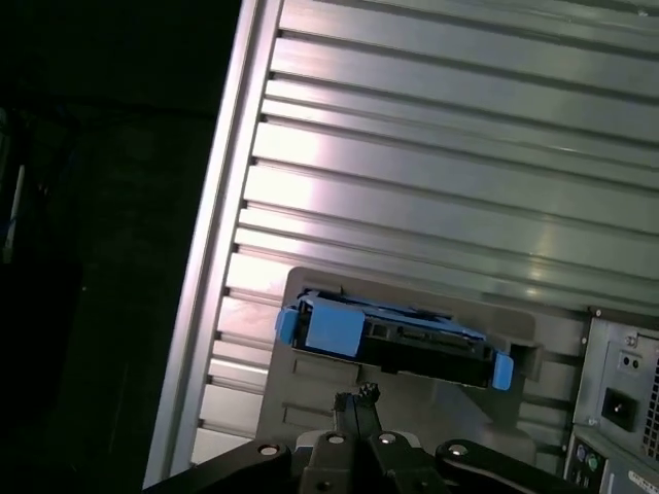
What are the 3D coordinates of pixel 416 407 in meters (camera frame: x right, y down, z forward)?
(0.075, 0.131, 0.346)

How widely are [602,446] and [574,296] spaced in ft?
0.388

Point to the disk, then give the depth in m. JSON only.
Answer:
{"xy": [411, 346], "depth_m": 0.204}

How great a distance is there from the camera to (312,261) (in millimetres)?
362

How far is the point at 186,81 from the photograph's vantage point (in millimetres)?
1194

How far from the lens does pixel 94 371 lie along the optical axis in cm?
117.6

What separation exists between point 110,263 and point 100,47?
65.0 cm

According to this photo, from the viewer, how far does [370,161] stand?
14.26 inches

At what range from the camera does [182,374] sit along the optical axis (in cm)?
36.3

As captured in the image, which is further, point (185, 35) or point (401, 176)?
point (185, 35)

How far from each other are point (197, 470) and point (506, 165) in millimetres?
346

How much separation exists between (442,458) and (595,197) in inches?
13.14

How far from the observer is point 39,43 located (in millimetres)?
1216

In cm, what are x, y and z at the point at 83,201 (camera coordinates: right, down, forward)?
(-71.9, -15.2, 119.1)

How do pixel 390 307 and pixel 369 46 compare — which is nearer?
pixel 390 307

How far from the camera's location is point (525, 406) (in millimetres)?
352

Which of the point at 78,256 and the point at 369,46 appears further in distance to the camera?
the point at 78,256

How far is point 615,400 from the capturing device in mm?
315
